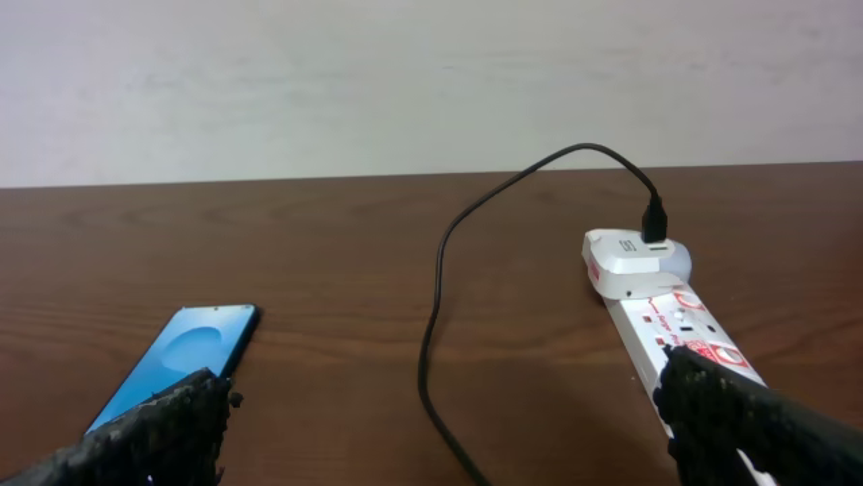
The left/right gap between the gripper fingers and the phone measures 7.0 in left.
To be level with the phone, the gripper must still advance 8.1 in.
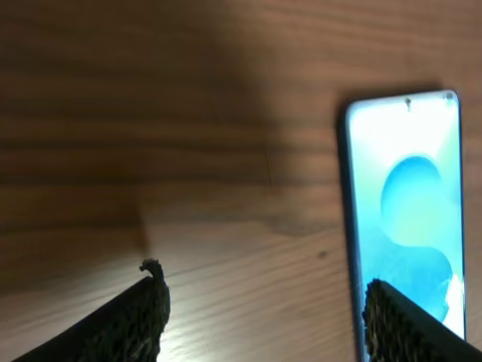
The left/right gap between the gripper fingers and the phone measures 2.4 in right.
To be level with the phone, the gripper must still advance 2.8 in.
